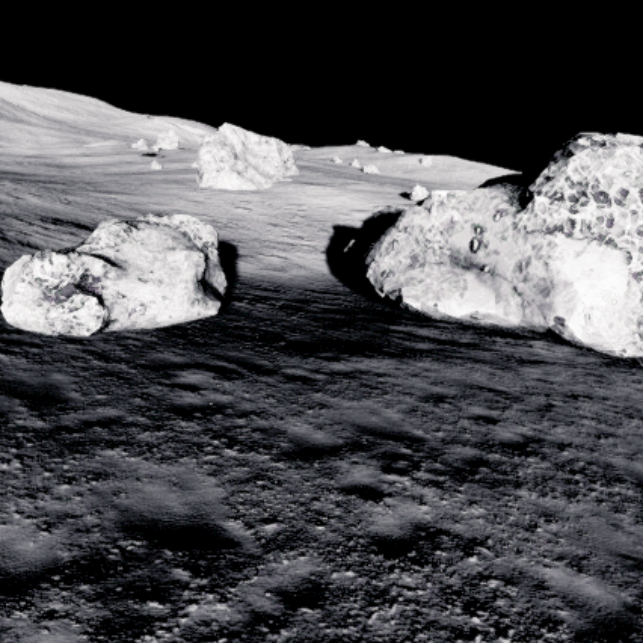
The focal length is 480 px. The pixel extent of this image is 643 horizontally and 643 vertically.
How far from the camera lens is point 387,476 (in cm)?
721

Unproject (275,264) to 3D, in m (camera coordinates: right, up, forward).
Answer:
(-2.84, 3.68, 30.51)

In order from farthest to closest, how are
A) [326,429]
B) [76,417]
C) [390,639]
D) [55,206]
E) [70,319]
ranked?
[55,206]
[70,319]
[326,429]
[76,417]
[390,639]

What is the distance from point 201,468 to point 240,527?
1.26 meters

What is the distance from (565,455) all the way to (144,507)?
7.04 m

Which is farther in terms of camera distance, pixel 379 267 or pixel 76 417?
pixel 379 267

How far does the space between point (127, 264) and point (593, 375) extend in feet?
43.6

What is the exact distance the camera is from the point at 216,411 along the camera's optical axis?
27.8 feet

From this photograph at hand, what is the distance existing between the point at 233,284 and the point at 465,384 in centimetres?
1326

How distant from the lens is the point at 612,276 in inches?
540

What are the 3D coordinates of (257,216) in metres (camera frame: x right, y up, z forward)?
(-5.76, 9.71, 43.70)

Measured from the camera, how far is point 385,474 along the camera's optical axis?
7.25m

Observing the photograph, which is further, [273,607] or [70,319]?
[70,319]

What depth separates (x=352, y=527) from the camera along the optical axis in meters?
5.99

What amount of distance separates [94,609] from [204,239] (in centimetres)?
1179

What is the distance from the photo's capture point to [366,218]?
4677 cm

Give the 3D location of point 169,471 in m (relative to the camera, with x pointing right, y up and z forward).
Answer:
(-1.90, -1.87, 6.51)

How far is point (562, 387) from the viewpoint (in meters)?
12.6

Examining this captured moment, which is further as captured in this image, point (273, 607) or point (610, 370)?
point (610, 370)

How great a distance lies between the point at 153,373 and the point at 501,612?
7.09m

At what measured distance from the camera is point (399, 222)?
2048cm

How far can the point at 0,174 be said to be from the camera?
52.5 metres

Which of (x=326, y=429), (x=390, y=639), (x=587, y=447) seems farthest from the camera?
(x=587, y=447)
